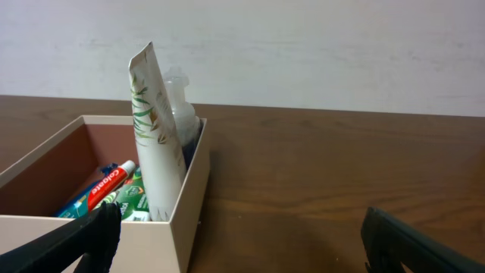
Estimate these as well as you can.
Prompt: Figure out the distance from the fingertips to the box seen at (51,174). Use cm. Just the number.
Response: 32.0

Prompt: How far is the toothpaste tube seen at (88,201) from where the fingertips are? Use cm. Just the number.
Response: 29.9

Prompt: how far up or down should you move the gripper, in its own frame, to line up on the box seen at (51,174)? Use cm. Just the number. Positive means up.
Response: -10.2

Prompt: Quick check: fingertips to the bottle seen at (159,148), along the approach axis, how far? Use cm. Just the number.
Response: 11.3

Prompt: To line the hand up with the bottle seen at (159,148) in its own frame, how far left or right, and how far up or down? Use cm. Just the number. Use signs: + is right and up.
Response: (-6.9, -2.6)

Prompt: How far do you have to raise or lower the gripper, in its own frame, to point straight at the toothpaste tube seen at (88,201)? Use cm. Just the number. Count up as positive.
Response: -13.7

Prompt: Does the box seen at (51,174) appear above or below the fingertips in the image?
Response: above

